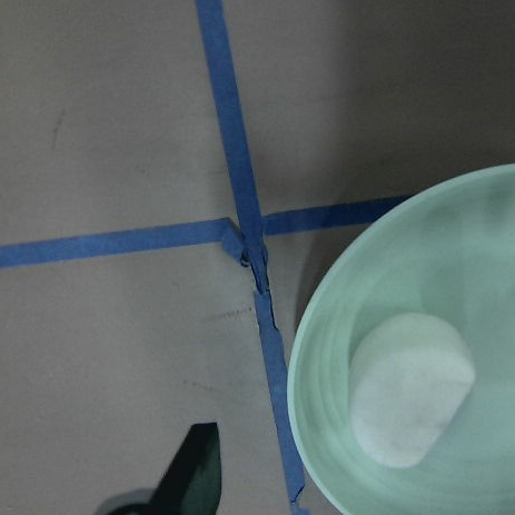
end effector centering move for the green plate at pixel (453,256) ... 4.0 centimetres to the right and 4.7 centimetres up
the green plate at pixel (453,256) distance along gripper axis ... 7.3 centimetres
